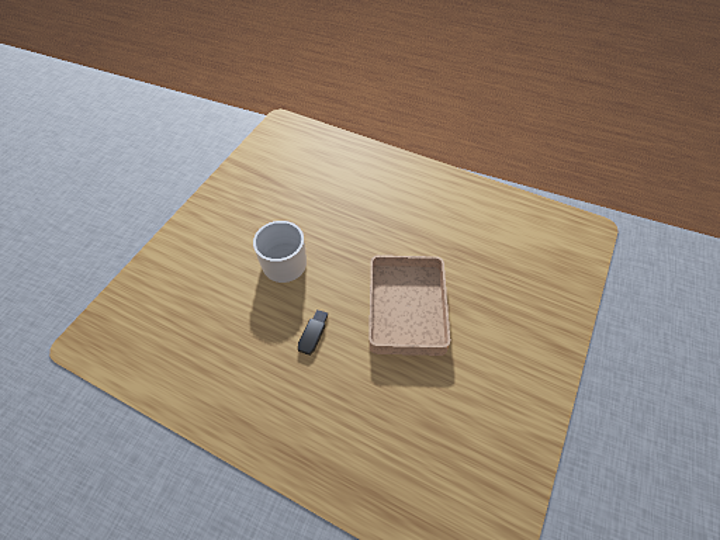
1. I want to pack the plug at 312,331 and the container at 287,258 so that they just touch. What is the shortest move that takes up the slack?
about 46 mm
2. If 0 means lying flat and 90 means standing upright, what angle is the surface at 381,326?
about 0 deg
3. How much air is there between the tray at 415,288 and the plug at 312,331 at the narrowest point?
about 40 mm
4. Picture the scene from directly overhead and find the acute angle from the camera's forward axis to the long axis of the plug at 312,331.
about 21 deg
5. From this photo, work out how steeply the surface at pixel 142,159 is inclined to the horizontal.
about 0 deg
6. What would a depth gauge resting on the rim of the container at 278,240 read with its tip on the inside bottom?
about 34 mm
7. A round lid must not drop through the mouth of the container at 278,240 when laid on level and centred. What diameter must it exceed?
about 45 mm
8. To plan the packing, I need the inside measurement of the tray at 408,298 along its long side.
about 96 mm
